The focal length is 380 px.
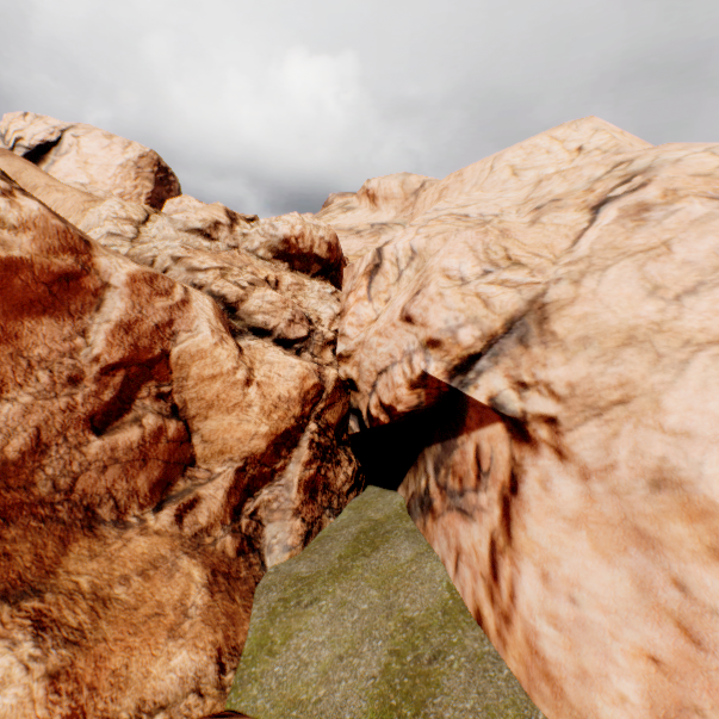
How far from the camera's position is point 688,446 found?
15.2 feet

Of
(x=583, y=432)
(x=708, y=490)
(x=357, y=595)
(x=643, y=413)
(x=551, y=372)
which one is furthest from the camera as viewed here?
(x=357, y=595)

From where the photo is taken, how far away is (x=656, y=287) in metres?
6.22

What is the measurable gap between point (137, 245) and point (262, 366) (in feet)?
18.4

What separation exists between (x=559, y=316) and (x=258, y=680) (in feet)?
29.2

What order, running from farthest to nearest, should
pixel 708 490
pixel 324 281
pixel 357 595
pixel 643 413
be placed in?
pixel 324 281 → pixel 357 595 → pixel 643 413 → pixel 708 490

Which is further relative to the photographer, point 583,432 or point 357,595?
point 357,595

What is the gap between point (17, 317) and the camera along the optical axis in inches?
246

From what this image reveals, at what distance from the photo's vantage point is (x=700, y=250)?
20.7ft

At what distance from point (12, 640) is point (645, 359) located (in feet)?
30.9

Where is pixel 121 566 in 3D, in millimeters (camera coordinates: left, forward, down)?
(4344, 6923, 3777)

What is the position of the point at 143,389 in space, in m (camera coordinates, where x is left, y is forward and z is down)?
(4.62, 8.18, 0.64)

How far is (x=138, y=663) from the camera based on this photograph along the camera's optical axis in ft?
20.2

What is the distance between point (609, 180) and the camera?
922 cm

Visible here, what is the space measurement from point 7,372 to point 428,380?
7954 mm

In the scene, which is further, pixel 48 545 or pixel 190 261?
pixel 190 261

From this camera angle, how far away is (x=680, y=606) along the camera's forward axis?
4305mm

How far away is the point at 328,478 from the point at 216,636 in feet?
17.4

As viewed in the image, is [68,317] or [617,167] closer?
[68,317]

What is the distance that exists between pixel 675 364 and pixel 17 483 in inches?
392

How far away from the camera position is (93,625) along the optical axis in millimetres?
5906

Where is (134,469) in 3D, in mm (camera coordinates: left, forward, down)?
(4624, 7820, 2250)

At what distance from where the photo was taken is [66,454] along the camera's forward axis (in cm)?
670
